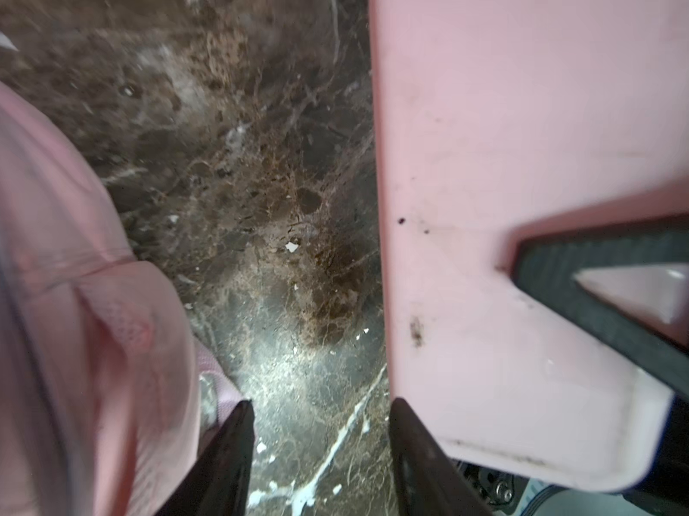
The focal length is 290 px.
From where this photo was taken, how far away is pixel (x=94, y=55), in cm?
About 12.6cm.
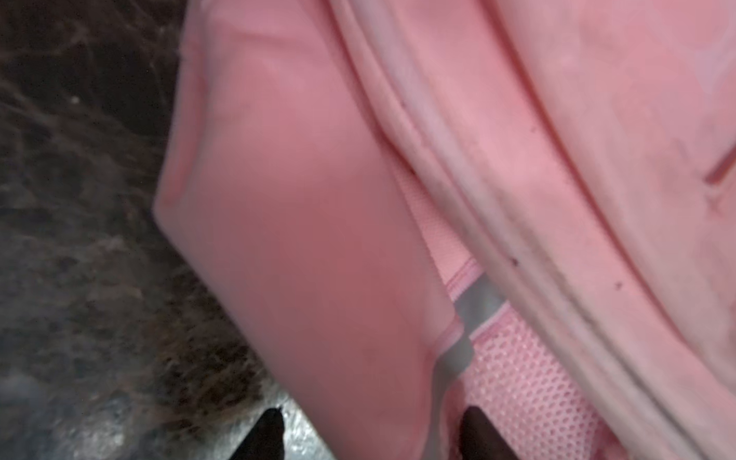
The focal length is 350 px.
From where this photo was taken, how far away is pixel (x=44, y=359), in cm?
About 8.6cm.
